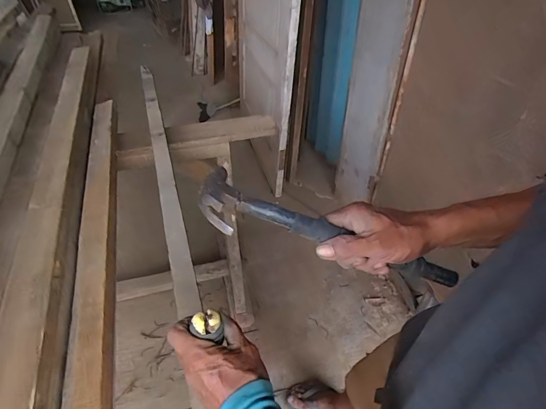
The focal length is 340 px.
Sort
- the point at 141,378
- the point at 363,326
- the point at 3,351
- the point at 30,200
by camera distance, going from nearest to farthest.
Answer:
the point at 3,351 < the point at 30,200 < the point at 141,378 < the point at 363,326

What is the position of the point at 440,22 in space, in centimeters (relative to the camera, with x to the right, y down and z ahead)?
(50.7, -55.3, 101.6)

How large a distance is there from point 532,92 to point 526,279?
68.1 cm

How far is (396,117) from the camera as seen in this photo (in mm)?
1193

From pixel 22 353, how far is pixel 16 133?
0.60 metres

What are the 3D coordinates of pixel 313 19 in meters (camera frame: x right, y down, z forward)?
(0.188, -0.864, 1.569)

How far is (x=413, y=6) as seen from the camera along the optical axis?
1004mm

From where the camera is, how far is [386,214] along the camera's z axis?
14.63 inches

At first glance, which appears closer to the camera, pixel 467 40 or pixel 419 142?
pixel 467 40

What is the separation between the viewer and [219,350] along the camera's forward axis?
0.36m

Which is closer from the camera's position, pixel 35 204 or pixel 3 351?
pixel 3 351

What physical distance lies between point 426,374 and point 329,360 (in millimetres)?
1024

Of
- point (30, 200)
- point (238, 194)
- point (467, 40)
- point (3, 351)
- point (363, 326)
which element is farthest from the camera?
point (363, 326)

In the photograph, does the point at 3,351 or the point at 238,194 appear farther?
the point at 3,351

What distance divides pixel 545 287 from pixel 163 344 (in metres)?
1.40

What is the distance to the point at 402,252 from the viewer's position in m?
0.36

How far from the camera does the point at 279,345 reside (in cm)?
125.3

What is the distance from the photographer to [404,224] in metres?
0.36

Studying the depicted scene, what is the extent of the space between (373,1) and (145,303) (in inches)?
60.11

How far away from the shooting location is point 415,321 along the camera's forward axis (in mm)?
511

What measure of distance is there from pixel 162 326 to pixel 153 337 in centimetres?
5.2

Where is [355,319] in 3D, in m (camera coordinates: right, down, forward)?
(0.335, 0.468, 1.366)

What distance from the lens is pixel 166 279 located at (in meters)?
1.49
